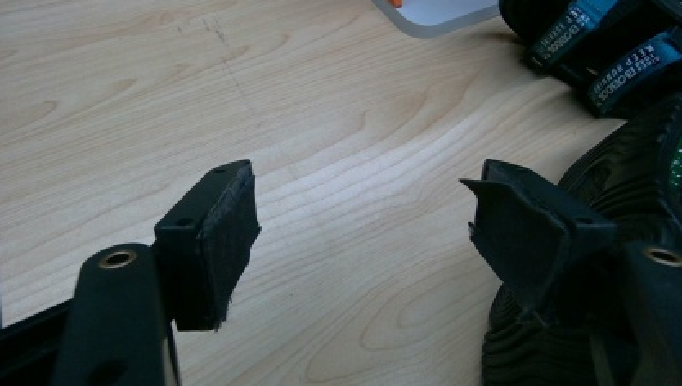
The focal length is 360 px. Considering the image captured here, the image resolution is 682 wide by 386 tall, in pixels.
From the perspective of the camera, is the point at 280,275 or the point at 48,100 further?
the point at 48,100

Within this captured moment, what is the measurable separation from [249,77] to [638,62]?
256mm

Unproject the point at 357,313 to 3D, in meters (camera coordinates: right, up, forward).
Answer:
(0.008, -0.061, 0.180)

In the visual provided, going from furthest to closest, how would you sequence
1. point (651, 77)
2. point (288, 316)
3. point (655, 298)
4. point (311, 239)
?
point (651, 77) → point (311, 239) → point (288, 316) → point (655, 298)

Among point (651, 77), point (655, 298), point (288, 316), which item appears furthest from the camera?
point (651, 77)

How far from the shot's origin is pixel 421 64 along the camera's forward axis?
274 millimetres

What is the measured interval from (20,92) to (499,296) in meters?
0.325

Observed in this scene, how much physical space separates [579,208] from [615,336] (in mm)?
26

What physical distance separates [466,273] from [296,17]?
23.9 cm

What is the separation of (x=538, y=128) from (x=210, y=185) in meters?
0.240

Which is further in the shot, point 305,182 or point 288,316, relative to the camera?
point 305,182

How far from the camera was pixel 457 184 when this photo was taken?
22.3cm

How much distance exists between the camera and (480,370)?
17.1cm

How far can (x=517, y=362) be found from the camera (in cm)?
14.6

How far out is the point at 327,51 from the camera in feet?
0.904

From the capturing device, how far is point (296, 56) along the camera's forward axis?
0.888 feet

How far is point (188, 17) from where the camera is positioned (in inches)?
11.23

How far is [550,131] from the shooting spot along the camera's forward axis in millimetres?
249

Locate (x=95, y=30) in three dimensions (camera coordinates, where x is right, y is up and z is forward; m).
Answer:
(-0.188, 0.125, 0.271)

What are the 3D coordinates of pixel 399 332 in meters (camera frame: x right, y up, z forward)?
(0.030, -0.070, 0.177)

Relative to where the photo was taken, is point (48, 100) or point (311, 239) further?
point (48, 100)

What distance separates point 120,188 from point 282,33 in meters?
0.167

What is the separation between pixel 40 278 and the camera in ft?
0.588
